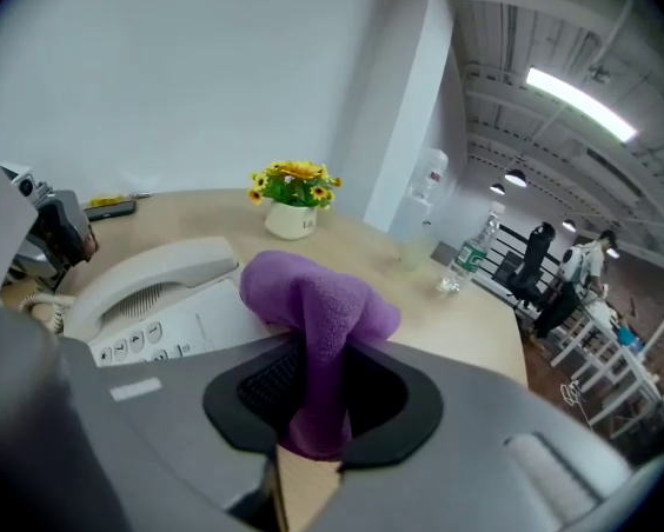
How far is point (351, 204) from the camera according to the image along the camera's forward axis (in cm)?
104.2

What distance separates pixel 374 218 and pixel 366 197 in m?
0.199

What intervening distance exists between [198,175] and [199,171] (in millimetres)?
18

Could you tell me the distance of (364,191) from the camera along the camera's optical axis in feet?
3.181

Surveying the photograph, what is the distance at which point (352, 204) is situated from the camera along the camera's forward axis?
3.411ft

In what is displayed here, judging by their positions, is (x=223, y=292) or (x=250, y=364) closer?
(x=250, y=364)

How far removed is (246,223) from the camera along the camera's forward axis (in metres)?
0.405

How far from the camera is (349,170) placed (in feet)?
3.220

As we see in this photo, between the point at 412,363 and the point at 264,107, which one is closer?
the point at 412,363

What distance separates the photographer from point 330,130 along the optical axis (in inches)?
30.69

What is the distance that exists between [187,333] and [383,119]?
3.726 ft

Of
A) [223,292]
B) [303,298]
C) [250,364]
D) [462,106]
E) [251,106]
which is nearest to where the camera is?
[250,364]

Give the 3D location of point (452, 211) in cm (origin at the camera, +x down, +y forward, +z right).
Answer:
(-155.5, 450.9, 358.2)

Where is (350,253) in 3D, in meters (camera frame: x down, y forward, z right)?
(-0.029, 0.417, 0.043)

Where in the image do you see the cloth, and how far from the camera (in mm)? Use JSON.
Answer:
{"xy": [316, 305], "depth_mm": 99}

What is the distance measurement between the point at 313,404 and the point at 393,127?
1.093 metres

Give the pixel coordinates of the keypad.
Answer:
(154, 332)

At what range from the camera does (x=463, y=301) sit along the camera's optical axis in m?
0.369

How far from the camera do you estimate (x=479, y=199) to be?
398.2cm
